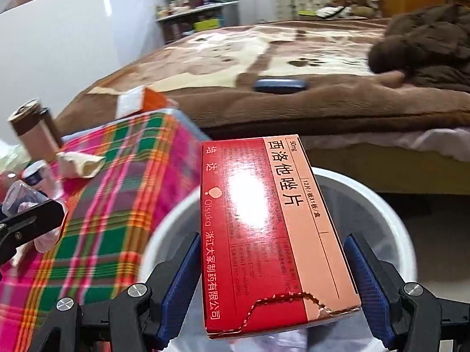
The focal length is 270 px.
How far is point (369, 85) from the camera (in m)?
0.55
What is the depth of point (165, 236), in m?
0.24
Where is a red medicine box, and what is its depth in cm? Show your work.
Pixel: (265, 213)
Opposite edges: (201, 241), (335, 230)
Span in pixels = √((335 - 201)² + (241 - 230)²) = 134 px
True span ≈ 5.6 cm
Distance from the camera = focal length × true span / span in pixels = 270 × 5.6 / 134 = 11.3 cm
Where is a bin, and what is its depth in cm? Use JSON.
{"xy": [398, 230], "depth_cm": 20.7}
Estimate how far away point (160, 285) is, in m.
0.08
